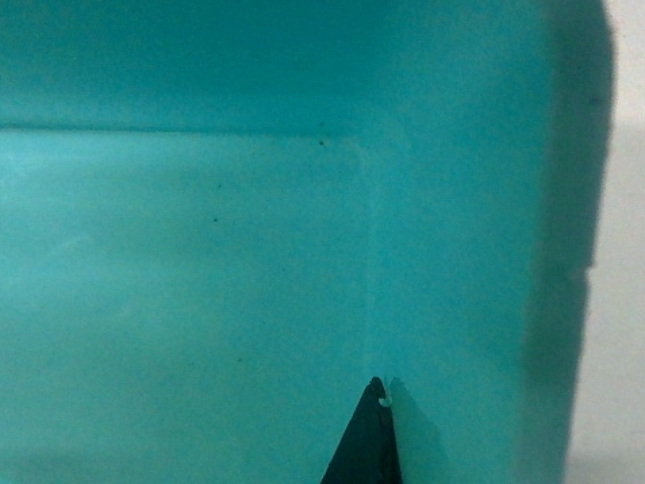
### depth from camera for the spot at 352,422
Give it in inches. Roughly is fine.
3 inches

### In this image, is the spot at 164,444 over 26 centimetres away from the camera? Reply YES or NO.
NO

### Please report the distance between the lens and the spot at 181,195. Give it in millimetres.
130 millimetres

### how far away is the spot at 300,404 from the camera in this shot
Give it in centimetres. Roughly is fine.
13 centimetres

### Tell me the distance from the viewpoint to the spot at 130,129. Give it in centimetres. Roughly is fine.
13 centimetres

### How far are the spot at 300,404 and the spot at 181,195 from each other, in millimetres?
58 millimetres

